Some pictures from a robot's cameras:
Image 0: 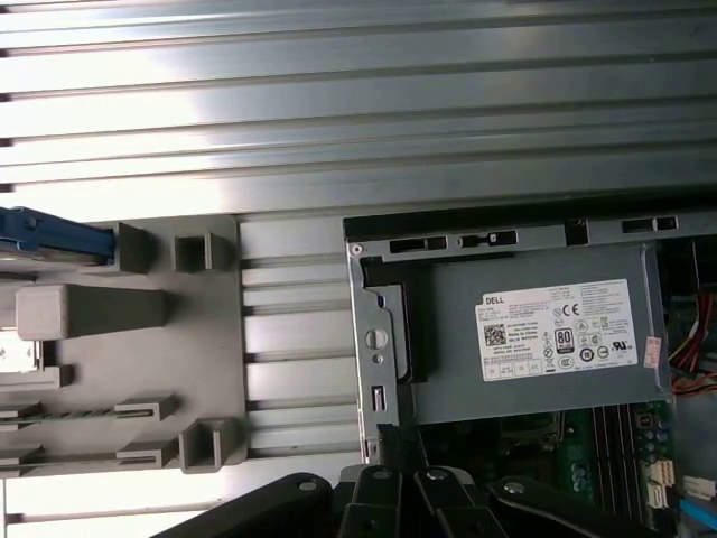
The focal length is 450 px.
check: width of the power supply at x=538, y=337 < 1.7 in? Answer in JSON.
{"answer": false}
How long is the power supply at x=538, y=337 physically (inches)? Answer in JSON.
{"answer_in": 4.6}
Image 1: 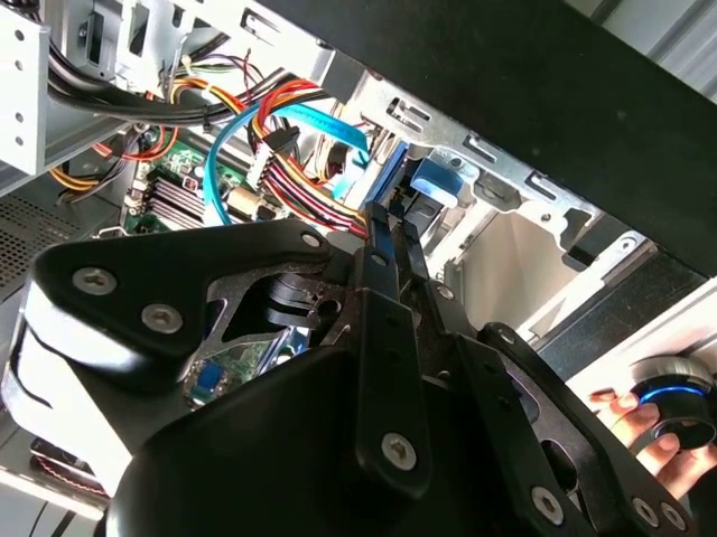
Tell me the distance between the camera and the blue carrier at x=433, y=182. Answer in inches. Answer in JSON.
{"answer_in": 5.7}
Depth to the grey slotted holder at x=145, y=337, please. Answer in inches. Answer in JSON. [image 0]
{"answer_in": 14.3}
